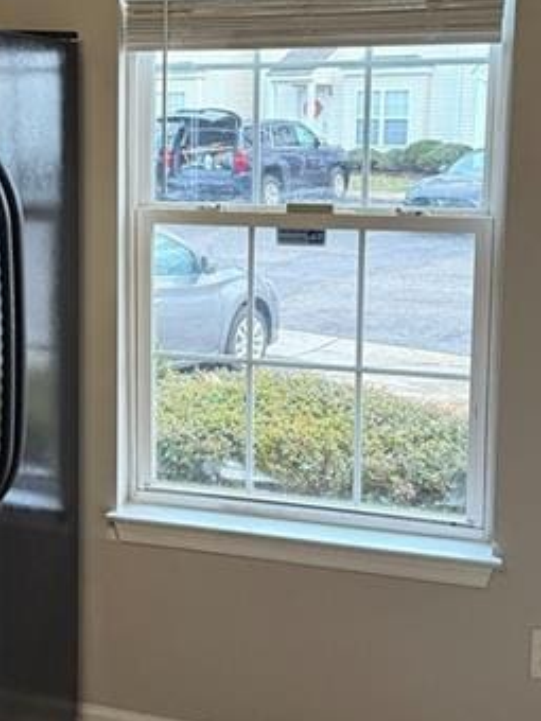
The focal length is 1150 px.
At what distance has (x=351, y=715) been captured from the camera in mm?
2754

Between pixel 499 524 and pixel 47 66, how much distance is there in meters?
1.39

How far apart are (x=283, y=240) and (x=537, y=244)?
1.83 feet

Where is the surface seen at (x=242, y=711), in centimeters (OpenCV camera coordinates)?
(-7, 83, 281)

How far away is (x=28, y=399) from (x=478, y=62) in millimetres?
1200

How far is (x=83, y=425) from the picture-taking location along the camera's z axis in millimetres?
2751

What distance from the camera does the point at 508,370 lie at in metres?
2.52

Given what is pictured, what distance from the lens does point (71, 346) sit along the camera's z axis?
2.64 meters

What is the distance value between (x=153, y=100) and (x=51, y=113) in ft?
1.03

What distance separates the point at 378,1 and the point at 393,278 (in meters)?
0.61

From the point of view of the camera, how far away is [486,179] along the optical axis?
2519mm

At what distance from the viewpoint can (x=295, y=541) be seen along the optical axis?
2676 millimetres

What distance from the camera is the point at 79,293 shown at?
2.67 m

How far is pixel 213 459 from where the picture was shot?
2.81 meters

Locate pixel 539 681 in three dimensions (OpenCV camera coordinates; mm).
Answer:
(579, 694, 2639)

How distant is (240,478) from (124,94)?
957mm

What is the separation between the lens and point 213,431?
279cm

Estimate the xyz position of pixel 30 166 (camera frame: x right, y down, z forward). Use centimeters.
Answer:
(-50, -40, 233)
